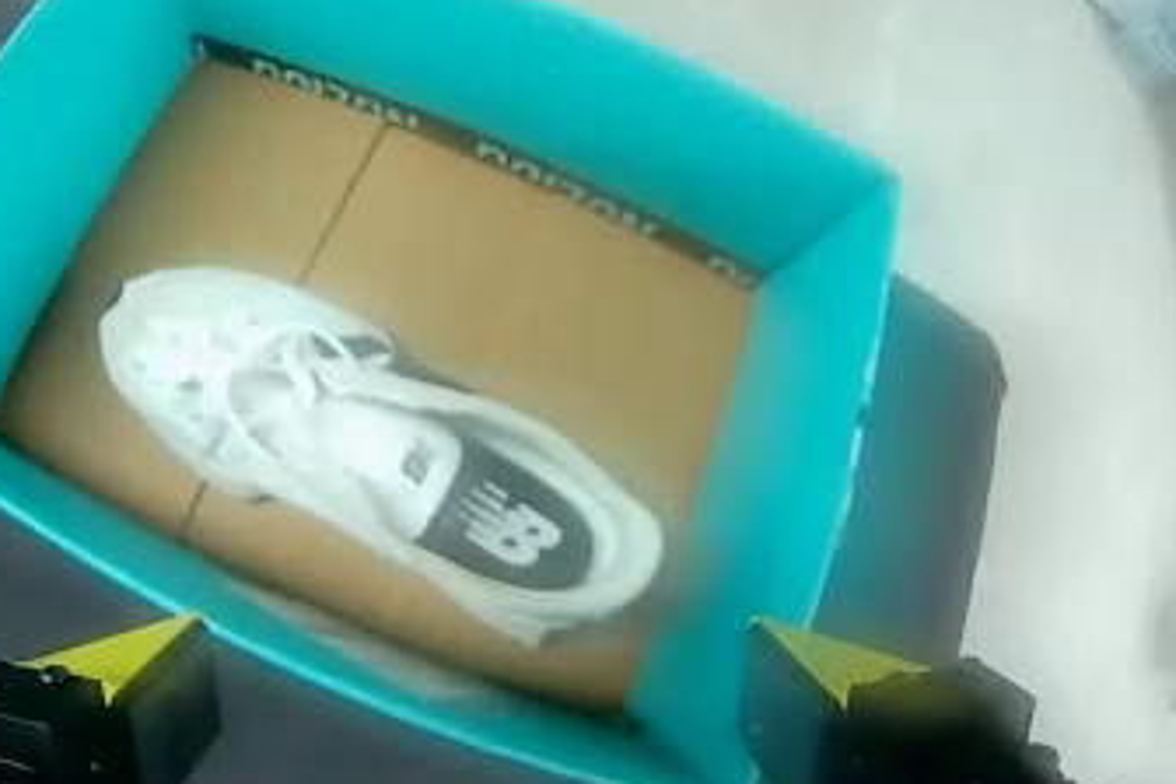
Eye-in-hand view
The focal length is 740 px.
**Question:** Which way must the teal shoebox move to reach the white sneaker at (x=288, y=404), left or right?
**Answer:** Left

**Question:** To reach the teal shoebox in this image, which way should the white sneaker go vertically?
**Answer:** Up

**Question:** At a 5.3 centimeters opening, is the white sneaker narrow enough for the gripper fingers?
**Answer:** No

